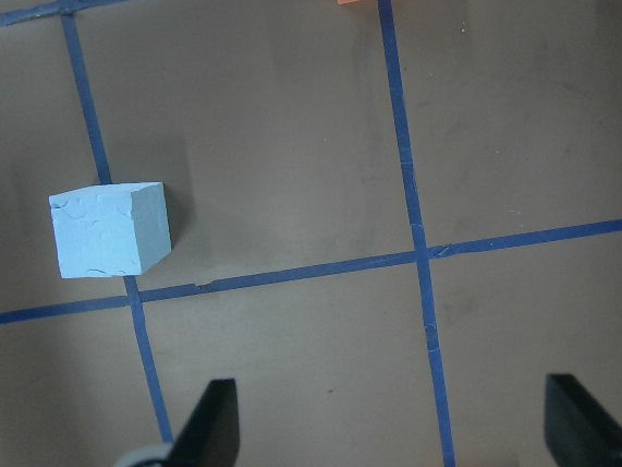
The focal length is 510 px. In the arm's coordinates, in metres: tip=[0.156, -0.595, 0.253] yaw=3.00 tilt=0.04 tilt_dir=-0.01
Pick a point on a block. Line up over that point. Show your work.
Block: pixel (110, 227)
Going straight down, the gripper lands at: (378, 240)
Gap right in the image ~ -0.187 m
Gap up in the image ~ 0.024 m
Image right, in the arm's axes = (cos(yaw), sin(yaw)) = (cos(3.00), sin(3.00)) = (-0.990, 0.141)
Image up, in the arm's axes = (-sin(yaw), cos(yaw)) = (-0.141, -0.990)
Move = gap right * image right + gap up * image up = -0.187 * (-0.990, 0.141) + 0.024 * (-0.141, -0.990) = (0.182, -0.050) m
Goal = tip + move = (0.156, -0.595) + (0.182, -0.050) = (0.338, -0.645) m
Length of the move = sqrt(0.182**2 + (-0.050)**2) = 0.189 m
Lined up to begin with (within 0.02 m)? 0.189 >= 0.02, so no
